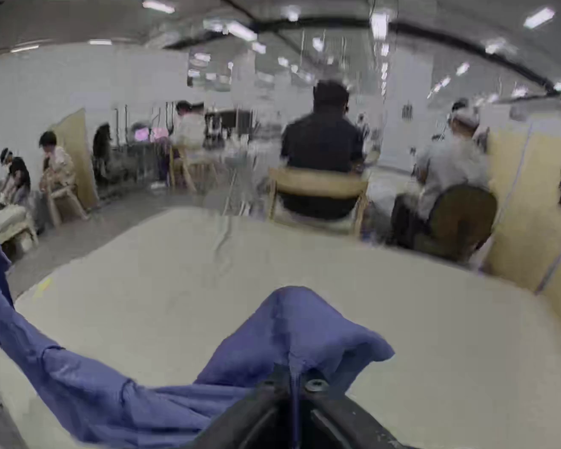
- lens-to-pixel 472,433 distance (centimetres): 25
- depth of pixel 496,330 (centimetres): 49
- pixel 161,202 or pixel 414,67 in front: pixel 161,202
- pixel 188,210 observed depth (centimetres): 124
- pixel 132,203 z distance from camera (centimetres): 292
- depth reading for pixel 267,230 (centimetres): 104
- Euclidean pixel 267,230–pixel 188,210 (centimetres): 49
